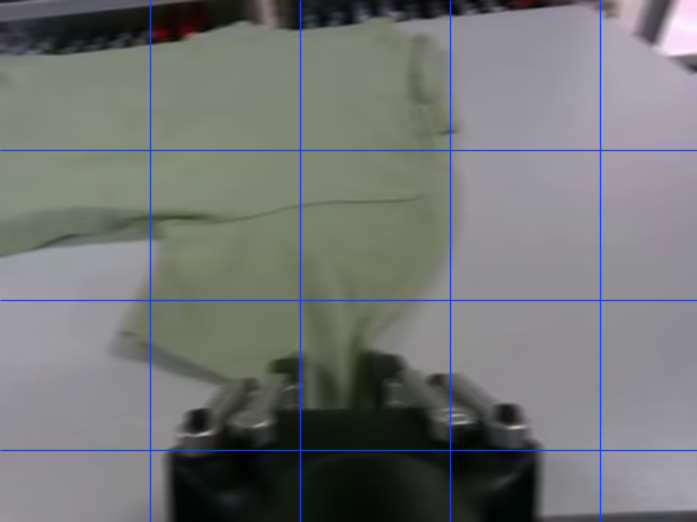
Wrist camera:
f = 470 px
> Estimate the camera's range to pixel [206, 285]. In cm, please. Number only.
26.1
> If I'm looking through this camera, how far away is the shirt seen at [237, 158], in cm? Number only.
36.1
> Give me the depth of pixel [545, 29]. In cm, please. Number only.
52.0
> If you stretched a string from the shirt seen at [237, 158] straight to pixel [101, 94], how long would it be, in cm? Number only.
20.8
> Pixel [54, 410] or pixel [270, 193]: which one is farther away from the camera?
pixel [270, 193]
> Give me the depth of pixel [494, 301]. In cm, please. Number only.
25.9
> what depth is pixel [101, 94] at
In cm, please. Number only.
45.9
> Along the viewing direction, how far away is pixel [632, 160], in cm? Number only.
34.4
